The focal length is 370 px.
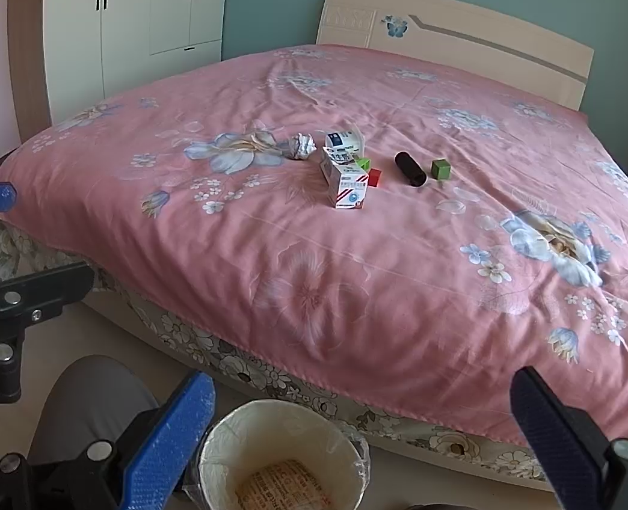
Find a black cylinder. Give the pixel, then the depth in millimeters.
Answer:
[410,168], 673 millimeters

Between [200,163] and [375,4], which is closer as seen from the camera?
[200,163]

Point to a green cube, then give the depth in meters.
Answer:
(441, 170), 0.684 meters

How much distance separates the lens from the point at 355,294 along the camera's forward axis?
45.1 centimetres

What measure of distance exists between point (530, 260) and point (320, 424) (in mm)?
424

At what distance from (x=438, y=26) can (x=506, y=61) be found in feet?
1.572

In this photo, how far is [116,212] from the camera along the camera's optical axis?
537 mm

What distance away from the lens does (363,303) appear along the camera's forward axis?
44.6cm

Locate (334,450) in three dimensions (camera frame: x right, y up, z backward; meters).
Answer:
(0.025, -0.296, -0.505)

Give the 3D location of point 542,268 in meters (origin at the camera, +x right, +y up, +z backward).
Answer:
(0.349, -0.018, -0.490)

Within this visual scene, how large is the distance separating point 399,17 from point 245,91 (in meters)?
1.560

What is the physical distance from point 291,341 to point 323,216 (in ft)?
0.596

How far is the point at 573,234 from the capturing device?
22.63 inches

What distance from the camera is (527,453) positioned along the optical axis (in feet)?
1.387

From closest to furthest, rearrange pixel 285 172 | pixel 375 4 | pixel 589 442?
1. pixel 589 442
2. pixel 285 172
3. pixel 375 4

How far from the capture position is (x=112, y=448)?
0.252 feet

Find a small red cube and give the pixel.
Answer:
(375, 177)

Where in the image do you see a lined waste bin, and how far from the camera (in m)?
(284,471), 0.710 m

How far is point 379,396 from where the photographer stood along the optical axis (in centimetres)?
46.1

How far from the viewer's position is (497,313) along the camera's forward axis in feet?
1.355

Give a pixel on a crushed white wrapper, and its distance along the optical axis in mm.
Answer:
(304,145), 665 mm

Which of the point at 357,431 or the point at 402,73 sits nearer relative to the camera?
the point at 357,431
